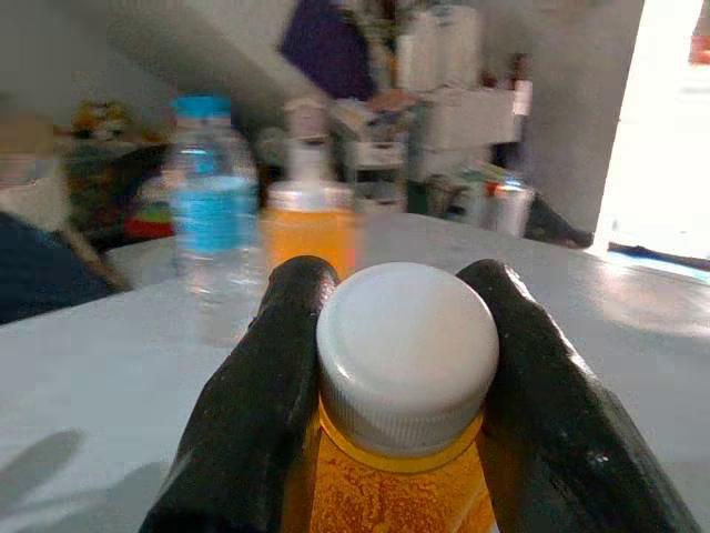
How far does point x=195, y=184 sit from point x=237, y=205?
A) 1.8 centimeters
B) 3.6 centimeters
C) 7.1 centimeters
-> B
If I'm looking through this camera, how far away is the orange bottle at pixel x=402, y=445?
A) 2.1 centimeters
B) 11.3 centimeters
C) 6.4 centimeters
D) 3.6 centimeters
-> C
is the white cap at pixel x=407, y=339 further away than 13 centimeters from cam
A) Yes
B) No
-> B
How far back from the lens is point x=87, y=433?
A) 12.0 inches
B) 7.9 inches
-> A
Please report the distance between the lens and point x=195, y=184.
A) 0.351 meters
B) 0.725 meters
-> A
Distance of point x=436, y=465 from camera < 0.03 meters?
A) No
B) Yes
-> A
